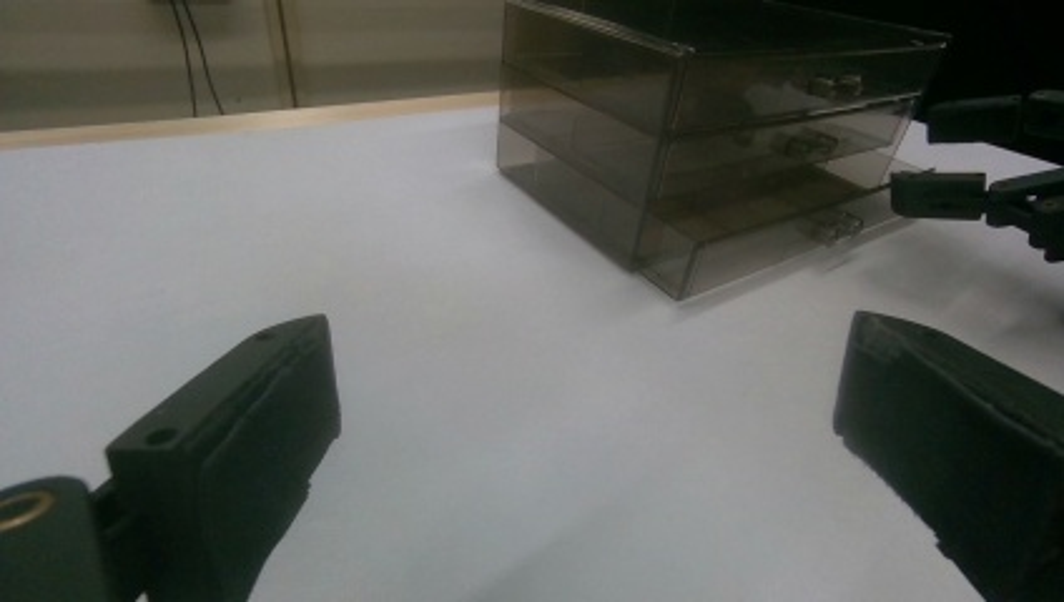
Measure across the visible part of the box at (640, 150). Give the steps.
Actual span ≈ 26.1 cm
Endpoints: (498, 150), (897, 150)
Span in pixels = 897 - 498 = 399 px
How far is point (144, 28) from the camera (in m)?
1.048
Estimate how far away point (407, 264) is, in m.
0.260
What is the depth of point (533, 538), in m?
0.158
